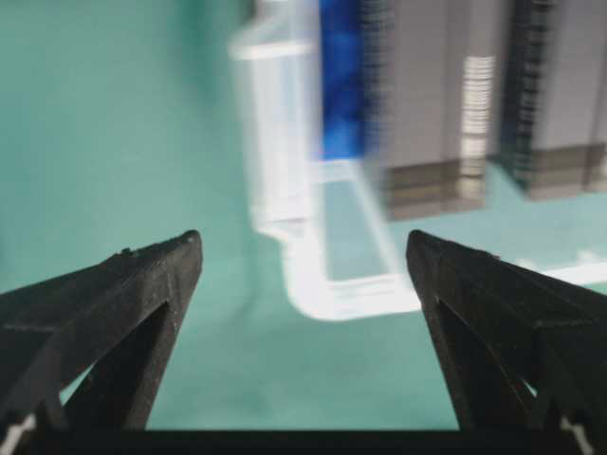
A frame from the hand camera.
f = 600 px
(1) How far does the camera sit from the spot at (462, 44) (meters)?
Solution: ~0.285 meters
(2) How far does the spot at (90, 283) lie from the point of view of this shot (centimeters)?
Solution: ~11.9 centimeters
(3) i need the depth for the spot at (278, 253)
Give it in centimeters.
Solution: ~46.2 centimeters
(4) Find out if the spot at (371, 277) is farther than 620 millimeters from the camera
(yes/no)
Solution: no
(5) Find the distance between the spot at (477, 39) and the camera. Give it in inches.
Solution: ~11.2 inches
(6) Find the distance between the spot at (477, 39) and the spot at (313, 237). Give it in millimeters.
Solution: ~120 millimeters
